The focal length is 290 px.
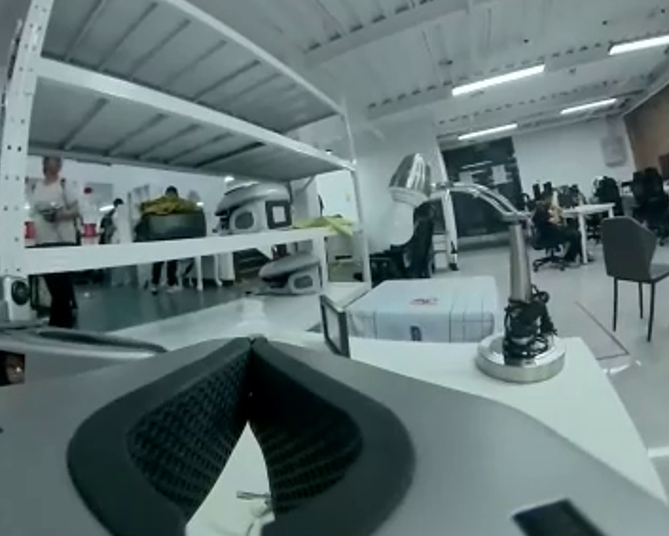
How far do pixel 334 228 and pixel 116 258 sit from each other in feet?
3.78

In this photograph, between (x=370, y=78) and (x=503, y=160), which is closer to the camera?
(x=370, y=78)

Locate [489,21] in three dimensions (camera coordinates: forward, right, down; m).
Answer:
(2.268, 1.831, -2.385)

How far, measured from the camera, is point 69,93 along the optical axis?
0.42 m

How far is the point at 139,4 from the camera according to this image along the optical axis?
0.53 m

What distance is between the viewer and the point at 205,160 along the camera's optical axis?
4.165ft

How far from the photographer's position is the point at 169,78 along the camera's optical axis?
3.323 ft

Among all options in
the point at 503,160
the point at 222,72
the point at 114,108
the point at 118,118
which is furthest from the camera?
the point at 503,160

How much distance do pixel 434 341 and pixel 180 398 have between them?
3.871 feet

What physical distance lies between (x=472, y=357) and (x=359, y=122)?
4.34m

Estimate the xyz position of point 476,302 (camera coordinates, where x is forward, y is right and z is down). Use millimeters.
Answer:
(1173, 567, 149)

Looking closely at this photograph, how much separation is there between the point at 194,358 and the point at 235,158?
4.457 ft

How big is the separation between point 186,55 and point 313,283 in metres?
1.40

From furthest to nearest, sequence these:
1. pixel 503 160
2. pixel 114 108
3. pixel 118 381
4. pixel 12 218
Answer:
1. pixel 503 160
2. pixel 114 108
3. pixel 12 218
4. pixel 118 381

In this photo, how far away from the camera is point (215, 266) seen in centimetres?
408.0

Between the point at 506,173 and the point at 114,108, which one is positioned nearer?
the point at 114,108

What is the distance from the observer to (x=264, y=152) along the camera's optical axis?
1.26 meters

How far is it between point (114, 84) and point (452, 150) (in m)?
5.43

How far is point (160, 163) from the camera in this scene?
1.14 metres

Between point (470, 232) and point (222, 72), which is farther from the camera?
point (470, 232)

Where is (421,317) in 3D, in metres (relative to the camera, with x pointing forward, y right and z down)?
(1.151, 0.334, 0.192)

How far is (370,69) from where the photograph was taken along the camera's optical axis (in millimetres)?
3038

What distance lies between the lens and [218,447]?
0.303 ft
